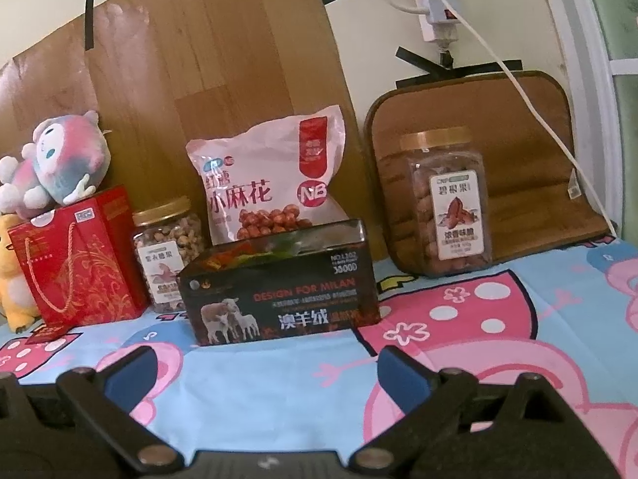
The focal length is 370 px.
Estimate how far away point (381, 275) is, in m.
0.454
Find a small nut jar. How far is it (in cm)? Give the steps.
Pixel: (167, 234)
Edge pixels: (141, 266), (204, 246)
Span in the image = sqrt((204 - 141)**2 + (266 - 246)**2) = 66 px
Physical span ~ 9.5 cm
Depth = focal length * physical span / span in the image = 370 * 9.5 / 66 = 53.3 cm
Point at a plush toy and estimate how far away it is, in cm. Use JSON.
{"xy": [9, 292], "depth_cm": 55.4}
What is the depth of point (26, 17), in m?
0.496
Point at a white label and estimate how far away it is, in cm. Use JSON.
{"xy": [454, 192], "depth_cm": 35.7}
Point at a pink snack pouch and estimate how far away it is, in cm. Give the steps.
Pixel: (265, 178)
Edge pixels: (206, 194), (340, 162)
Span in the image = sqrt((340 - 206)**2 + (194 - 162)**2) = 138 px
Physical span ~ 19.4 cm
Depth = focal length * physical span / span in the image = 370 * 19.4 / 138 = 52.0 cm
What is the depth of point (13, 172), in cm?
49.5
